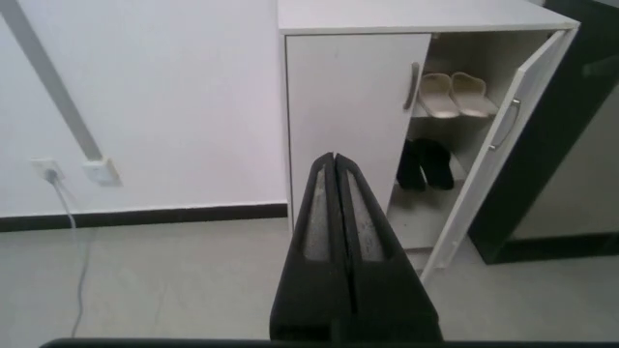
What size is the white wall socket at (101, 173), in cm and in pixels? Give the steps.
Physical size: about 7.6 cm
Edges: (91, 179), (114, 167)
Apparent size = sqrt((114 - 91)^2 + (179 - 167)^2) = 26 px
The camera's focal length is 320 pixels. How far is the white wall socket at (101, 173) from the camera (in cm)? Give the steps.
Distance = focal length * physical size / apparent size = 320 * 7.6 / 26 = 93.5 cm
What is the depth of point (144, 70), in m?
0.72
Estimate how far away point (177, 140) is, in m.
0.85
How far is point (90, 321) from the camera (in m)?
0.84
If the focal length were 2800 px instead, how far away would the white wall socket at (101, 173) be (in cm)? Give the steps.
Distance = focal length * physical size / apparent size = 2800 * 7.6 / 26 = 818.5 cm
